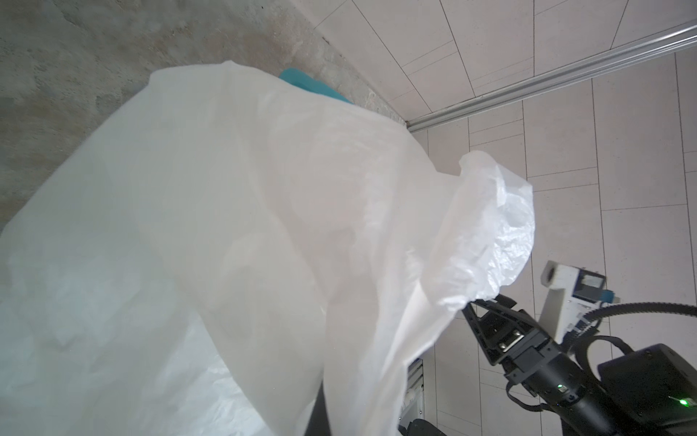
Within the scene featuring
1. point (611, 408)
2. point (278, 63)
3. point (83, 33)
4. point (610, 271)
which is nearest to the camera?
point (83, 33)

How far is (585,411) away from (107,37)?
1.950 feet

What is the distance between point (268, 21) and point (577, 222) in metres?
0.805

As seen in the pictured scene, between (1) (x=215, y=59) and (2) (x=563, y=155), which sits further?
(2) (x=563, y=155)

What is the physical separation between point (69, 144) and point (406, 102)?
2.430 feet

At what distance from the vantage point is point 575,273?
0.915 feet

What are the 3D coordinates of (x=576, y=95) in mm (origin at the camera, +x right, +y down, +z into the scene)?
(601, -316, 616)

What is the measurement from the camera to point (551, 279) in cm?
28.8

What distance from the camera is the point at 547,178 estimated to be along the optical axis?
0.648 metres

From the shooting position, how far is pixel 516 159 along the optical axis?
686mm

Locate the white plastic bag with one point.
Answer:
[225,226]

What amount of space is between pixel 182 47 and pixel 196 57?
0.051 ft

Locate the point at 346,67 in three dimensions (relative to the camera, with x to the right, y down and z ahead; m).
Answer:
(0.015, -0.333, 0.539)

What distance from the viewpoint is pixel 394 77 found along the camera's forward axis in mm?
631

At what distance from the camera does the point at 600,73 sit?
588 millimetres

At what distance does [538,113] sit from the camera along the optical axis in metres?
0.657

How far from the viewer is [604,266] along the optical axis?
58.8cm
